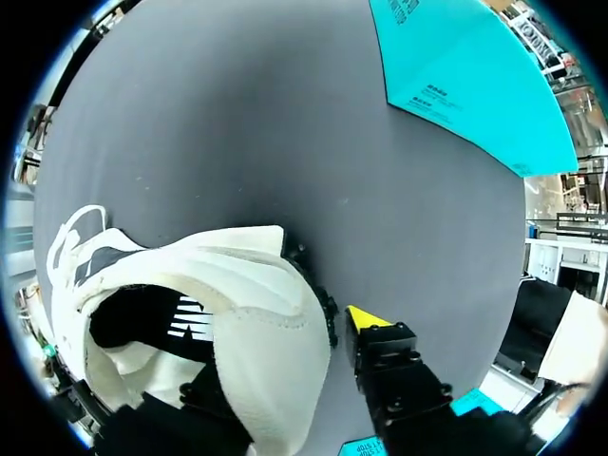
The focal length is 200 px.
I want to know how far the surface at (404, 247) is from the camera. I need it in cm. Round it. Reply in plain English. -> The camera sees the surface at (404, 247) at a depth of 16 centimeters.
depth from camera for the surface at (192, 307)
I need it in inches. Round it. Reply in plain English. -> The surface at (192, 307) lies at roughly 4 inches from the camera.
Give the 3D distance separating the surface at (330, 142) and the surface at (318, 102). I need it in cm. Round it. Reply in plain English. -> distance from the surface at (330, 142) to the surface at (318, 102) is roughly 4 centimeters
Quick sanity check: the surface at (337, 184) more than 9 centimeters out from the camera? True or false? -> True
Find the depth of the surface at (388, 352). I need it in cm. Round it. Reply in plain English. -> Relative to the camera, the surface at (388, 352) sits at a depth of 7 centimeters.
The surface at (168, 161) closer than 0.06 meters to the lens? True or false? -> False
